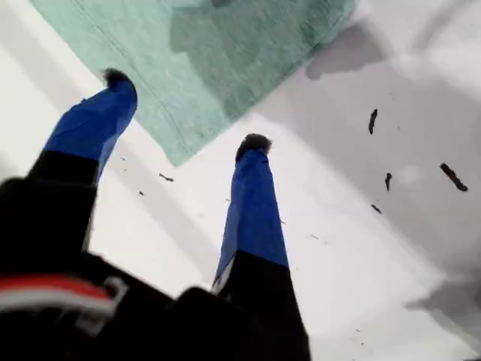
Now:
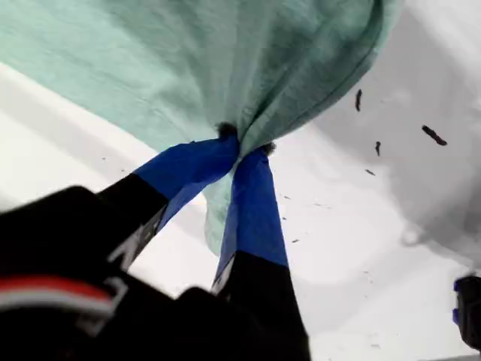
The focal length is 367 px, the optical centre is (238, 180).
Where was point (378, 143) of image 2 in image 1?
[389, 175]
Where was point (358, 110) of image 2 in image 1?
[371, 133]
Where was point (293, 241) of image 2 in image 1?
hidden
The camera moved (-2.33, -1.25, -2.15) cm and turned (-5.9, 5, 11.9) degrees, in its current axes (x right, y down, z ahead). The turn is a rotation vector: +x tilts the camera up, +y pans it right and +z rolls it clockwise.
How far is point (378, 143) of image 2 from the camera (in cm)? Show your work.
In image 1: (389, 175)
Lens distortion: small
Without the rotation = (389, 175) rotated by (5.9, -5, -11.9) degrees = (346, 111)
Disparity in x = 346 - 378 = -32 px
Pixels from centre = 346 - 238 = 108 px
Depth = (focal length * move right - pixels from centre * move ahead) / disparity = (367 * (-2.33) - 108 * (-2.15)) / (-32) = (-855.11 - (-232.2)) / (-32) = -622.91 / (-32) = 19.5 cm
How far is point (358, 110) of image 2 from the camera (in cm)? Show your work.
In image 1: (371, 133)
Lens distortion: small
Without the rotation = (371, 133) rotated by (5.9, -5, -11.9) degrees = (322, 73)
Disparity in y = 73 - 110 = -37 px
Pixels from centre = 73 - 180 = -107 px
Depth = (focal length * move down - pixels from centre * move ahead) / disparity = (367 * (-1.25) - (-107) * (-2.15)) / (-37) = (-458.75 - 230.05) / (-37) = -688.8 / (-37) = 18.6 cm
